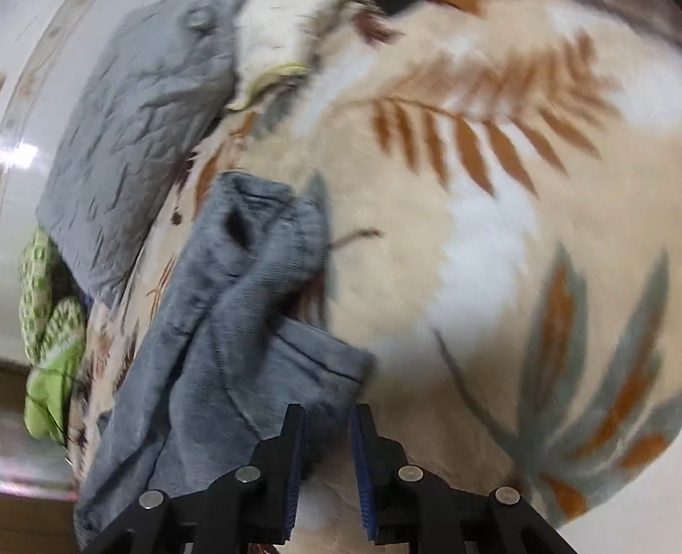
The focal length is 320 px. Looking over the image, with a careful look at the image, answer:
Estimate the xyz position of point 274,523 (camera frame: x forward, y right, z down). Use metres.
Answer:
(0.054, -0.015, 0.054)

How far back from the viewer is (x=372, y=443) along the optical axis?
0.085 meters

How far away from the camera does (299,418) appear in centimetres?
9.8

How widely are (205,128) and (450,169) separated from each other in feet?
1.456

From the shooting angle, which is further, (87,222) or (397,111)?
(87,222)

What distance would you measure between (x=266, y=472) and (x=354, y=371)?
0.071 metres

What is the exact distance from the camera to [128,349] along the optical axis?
40.9 centimetres

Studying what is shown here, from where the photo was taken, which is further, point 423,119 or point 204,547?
point 423,119

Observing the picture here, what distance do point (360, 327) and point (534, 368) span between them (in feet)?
0.274

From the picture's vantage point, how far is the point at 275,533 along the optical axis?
0.175 ft

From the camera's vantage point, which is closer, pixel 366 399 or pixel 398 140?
pixel 366 399

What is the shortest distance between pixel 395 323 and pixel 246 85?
1.298 ft

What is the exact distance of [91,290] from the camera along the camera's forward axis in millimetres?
509

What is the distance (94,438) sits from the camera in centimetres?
47.0

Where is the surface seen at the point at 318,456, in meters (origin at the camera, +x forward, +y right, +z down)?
(0.137, -0.010, 0.087)

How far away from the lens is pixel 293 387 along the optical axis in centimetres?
15.0

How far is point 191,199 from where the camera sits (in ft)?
1.311
